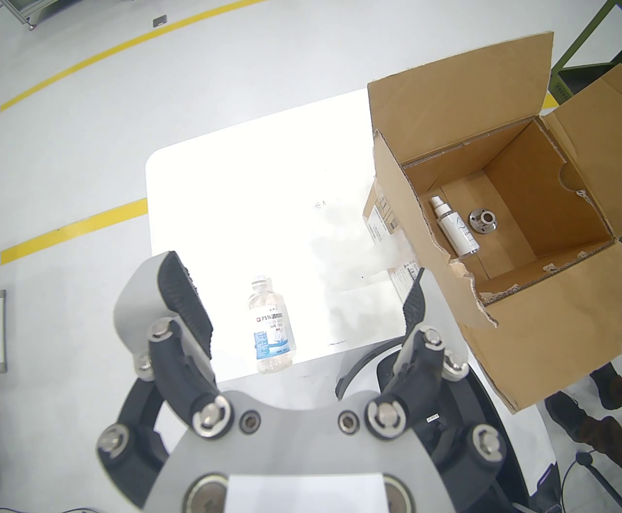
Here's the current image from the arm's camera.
Query: How far is point (461, 176) from me, looking through this camera? In cm, please. Number only.
Result: 49.1
Query: Estimate how far from the lens point (492, 109) is. In cm, please. Number only.
Result: 33.1
Query: What is the depth value of point (96, 322)? In cm, please. Number only.
Result: 109.8
Query: Give the depth of point (79, 25) relative to the camera. In cm, please. Number only.
Result: 149.2
Query: Estimate the camera's range to point (443, 231). In cm, please. Number only.
Result: 46.3
Query: What distance separates point (96, 118) from the camera? In cm, please. Number only.
Result: 131.0
Query: Please tell me the depth of point (195, 24) as seen from the camera. In cm, please. Number only.
Result: 138.3
